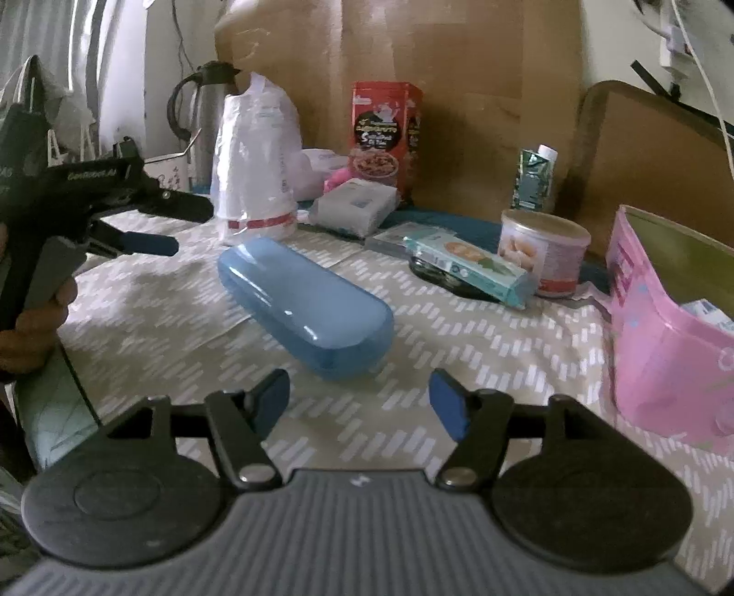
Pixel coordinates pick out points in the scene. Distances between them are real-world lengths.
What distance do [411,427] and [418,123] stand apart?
456 millimetres

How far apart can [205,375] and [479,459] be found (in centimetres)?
15.6

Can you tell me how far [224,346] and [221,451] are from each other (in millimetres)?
143

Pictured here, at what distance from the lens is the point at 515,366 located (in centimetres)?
17.9

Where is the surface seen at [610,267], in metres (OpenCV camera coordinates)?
(0.269, -0.029, 0.289)

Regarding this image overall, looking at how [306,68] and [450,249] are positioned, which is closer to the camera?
[450,249]

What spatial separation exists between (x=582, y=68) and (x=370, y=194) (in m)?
0.38

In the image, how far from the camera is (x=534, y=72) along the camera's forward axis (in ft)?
1.23

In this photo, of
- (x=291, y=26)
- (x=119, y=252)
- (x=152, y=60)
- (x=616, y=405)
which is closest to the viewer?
(x=616, y=405)

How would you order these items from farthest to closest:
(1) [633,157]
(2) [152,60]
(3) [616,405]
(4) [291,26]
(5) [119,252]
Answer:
(2) [152,60], (4) [291,26], (1) [633,157], (5) [119,252], (3) [616,405]

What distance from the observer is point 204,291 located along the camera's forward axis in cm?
25.0

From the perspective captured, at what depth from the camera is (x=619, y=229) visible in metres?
0.27

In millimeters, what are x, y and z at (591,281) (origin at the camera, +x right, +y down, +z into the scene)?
(236, -14, 286)

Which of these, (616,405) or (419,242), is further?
(419,242)

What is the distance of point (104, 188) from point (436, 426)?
0.21 meters

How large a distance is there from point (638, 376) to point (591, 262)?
0.25m

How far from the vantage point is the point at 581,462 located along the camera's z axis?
53 mm

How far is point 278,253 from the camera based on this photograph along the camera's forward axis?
21.2 centimetres

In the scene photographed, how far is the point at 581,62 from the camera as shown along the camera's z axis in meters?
0.33

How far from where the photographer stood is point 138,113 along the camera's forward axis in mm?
662

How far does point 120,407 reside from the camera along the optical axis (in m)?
0.14

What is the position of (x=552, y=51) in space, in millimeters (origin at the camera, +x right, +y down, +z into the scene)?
(286, -356, 343)
